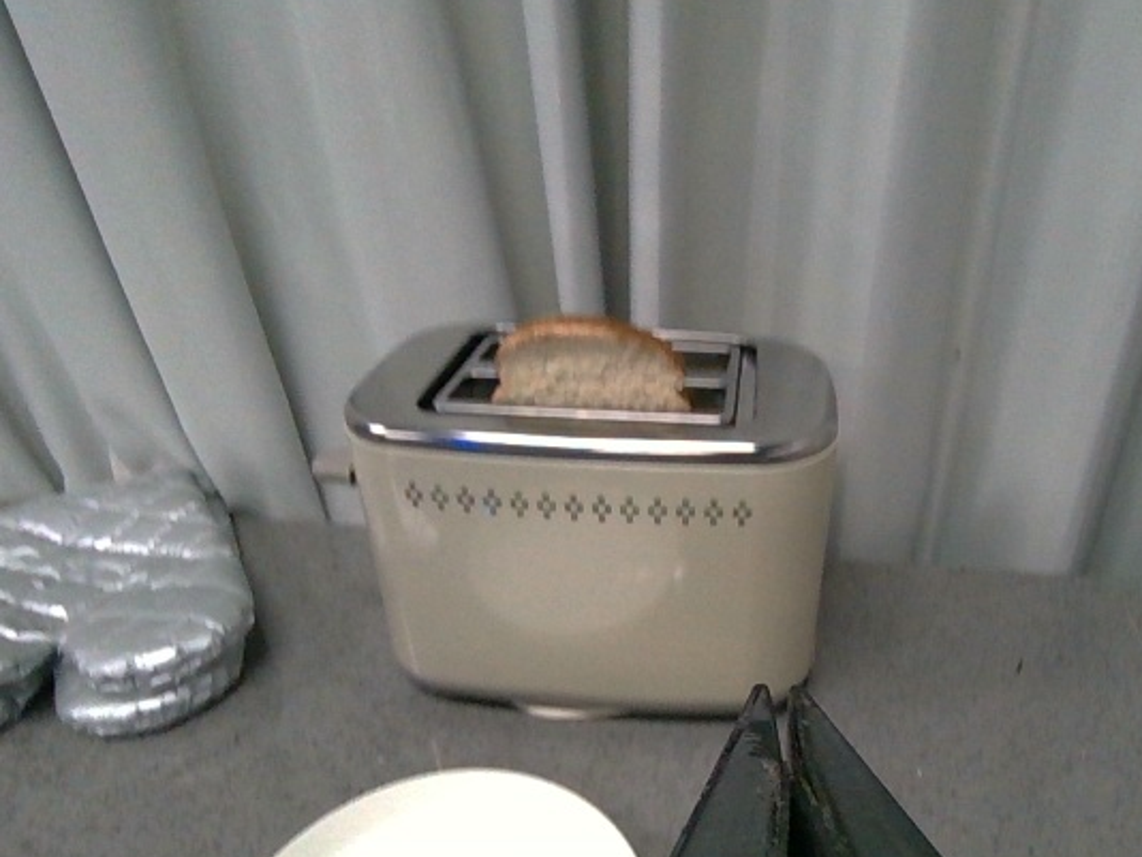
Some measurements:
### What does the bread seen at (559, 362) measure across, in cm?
4.3

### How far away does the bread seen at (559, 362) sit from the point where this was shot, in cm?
40.9

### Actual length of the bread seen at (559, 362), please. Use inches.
3.6

